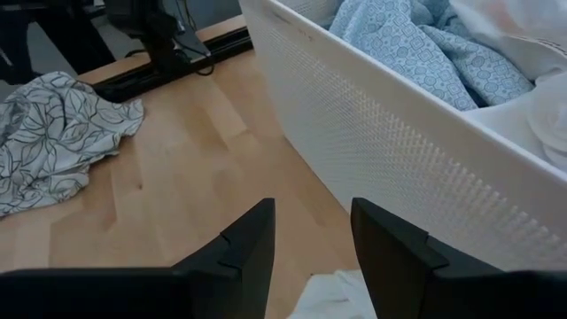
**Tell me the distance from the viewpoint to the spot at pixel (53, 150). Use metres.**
The spot at pixel (53, 150) sits about 0.409 m away.

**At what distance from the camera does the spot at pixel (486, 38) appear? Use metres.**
0.198 m or so.

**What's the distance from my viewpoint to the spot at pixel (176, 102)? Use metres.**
Looks like 0.530 m.

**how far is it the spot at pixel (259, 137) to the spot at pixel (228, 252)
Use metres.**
Approximately 0.382 m.

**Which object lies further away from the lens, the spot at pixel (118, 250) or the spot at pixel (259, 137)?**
It would be the spot at pixel (259, 137).

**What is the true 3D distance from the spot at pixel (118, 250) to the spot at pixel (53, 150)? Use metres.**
About 0.192 m.

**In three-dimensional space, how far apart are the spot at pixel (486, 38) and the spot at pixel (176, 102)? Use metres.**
Looks like 0.478 m.

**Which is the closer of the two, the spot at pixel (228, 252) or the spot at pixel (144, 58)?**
I'd say the spot at pixel (228, 252).

